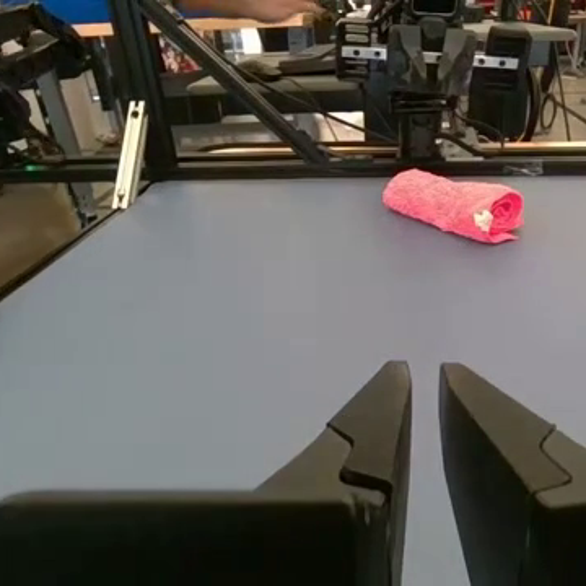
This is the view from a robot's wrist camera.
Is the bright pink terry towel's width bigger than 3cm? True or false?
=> True
